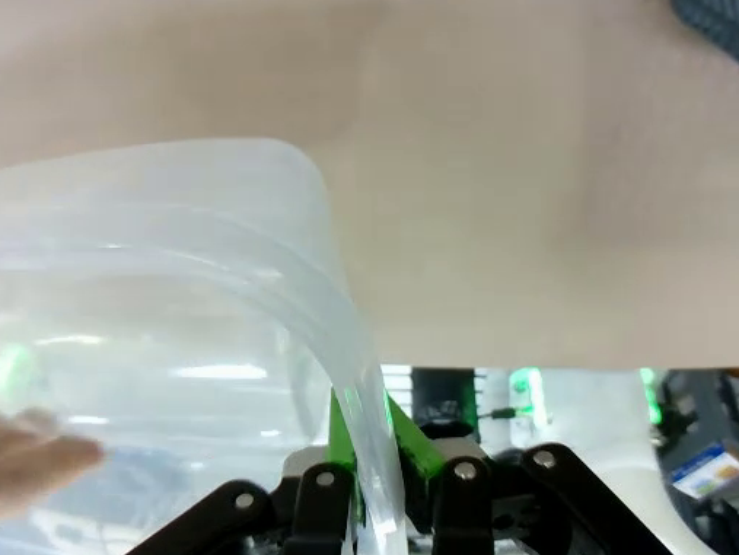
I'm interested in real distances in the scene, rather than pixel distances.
Determine the distance from the point at (369, 182) to the point at (449, 76).
about 0.081 metres
From the camera, how far is the point at (432, 105)?
about 0.284 metres
Of the two, the point at (258, 63) and the point at (369, 182), which one is farther back?
the point at (369, 182)
How much distance separates the camera from the point at (449, 76)?
about 0.272 metres
